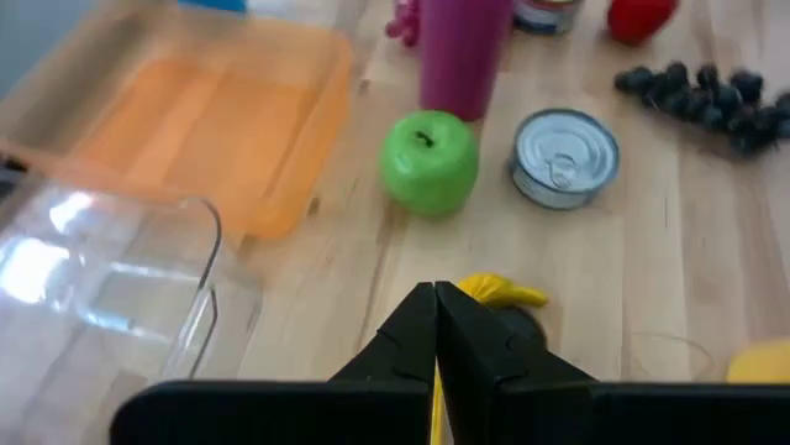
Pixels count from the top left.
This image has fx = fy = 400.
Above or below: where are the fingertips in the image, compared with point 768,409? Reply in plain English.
The fingertips appear above point 768,409 in the image.
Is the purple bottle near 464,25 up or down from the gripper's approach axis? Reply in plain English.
In the end effector's frame, pointing straight at the purple bottle near 464,25 requires the gripper to move up.
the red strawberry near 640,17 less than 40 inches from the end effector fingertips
Yes
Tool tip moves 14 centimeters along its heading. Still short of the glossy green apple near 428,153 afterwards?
Yes
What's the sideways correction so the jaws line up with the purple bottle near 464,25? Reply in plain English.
The left/right displacement of the purple bottle near 464,25 relative to the tool tip is 4.0 centimeters right.
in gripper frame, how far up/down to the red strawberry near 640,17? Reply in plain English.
The up/down offset of the red strawberry near 640,17 from the tool axis, in the gripper's frame, is 11.6 centimeters up.
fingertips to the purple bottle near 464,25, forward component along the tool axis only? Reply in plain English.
The forward distance from the fingertips along the gripper's axis to the purple bottle near 464,25 is 24.5 centimeters.
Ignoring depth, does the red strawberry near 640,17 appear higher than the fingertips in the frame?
Yes.
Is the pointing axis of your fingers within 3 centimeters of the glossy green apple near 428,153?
Yes
